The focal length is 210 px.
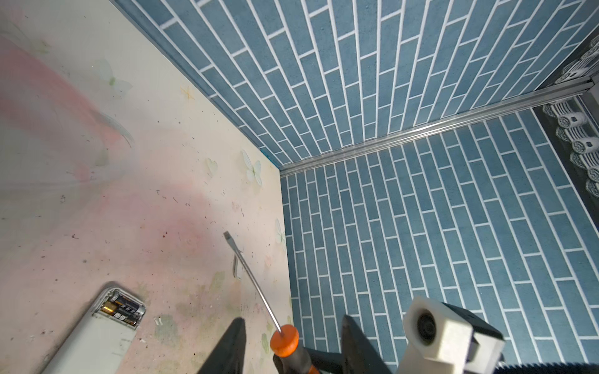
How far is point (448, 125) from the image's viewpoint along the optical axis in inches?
27.20

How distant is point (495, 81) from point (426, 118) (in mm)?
167

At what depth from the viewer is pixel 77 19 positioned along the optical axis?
0.849 feet

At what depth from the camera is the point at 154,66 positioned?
0.351 metres

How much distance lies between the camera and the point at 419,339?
14.0 centimetres

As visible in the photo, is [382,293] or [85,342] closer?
[85,342]

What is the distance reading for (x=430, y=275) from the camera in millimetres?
635

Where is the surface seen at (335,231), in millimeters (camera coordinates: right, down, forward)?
(161, 93, 771)

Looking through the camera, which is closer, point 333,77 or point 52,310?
point 52,310

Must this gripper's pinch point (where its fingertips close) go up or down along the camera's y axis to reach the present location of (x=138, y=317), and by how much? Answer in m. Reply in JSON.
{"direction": "down", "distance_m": 0.075}

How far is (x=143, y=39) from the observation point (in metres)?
0.342

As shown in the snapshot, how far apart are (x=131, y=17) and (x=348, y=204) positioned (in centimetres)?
70.1

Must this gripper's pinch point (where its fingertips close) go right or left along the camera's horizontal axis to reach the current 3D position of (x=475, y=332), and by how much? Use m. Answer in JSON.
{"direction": "right", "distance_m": 0.104}

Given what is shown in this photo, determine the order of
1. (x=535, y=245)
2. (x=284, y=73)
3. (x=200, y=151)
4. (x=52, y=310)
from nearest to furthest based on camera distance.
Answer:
1. (x=52, y=310)
2. (x=200, y=151)
3. (x=284, y=73)
4. (x=535, y=245)

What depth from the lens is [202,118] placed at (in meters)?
0.445

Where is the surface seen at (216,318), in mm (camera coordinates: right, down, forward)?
(-134, 192, 378)

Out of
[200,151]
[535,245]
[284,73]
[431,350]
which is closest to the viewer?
[431,350]

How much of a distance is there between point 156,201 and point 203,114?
0.223 m

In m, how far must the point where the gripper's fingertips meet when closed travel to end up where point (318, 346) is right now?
0.739

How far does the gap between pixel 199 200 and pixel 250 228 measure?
17.7 cm

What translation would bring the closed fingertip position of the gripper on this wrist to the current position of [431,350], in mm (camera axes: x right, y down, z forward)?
(87, 32, 34)

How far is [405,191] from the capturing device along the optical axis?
711 millimetres

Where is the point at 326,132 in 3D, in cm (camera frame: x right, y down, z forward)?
(11.5, -22.3, 69.8)

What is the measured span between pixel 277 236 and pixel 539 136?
0.821m

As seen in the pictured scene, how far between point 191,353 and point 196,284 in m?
0.092

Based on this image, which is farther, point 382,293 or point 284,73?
point 382,293

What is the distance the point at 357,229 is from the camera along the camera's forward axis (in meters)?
0.743
